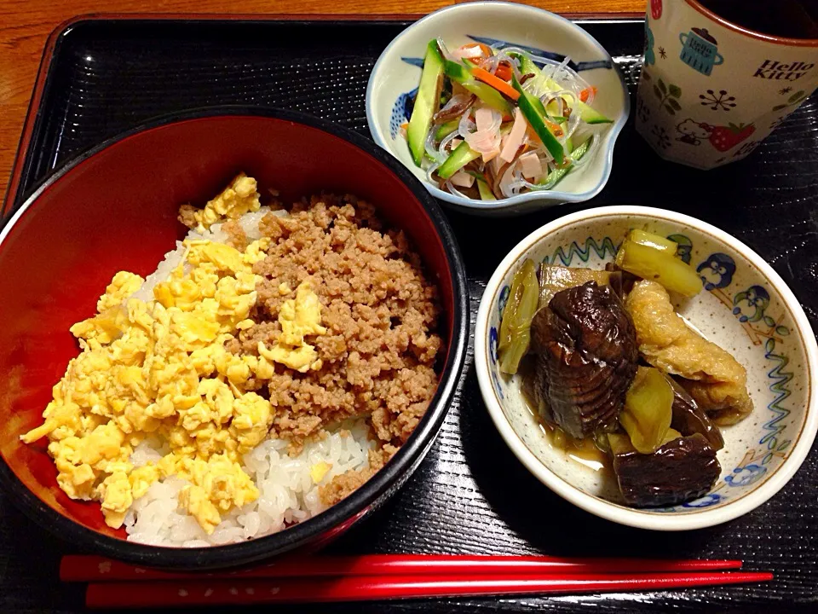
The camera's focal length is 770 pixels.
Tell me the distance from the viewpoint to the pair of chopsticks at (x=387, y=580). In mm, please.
about 237 mm
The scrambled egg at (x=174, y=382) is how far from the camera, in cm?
about 22.9 cm
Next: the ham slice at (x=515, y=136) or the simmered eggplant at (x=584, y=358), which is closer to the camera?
the simmered eggplant
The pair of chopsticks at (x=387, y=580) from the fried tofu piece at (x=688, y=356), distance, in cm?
about 12.0 cm
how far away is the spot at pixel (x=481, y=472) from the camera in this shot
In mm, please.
about 252 mm
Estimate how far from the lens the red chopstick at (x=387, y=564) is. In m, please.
about 0.238 m
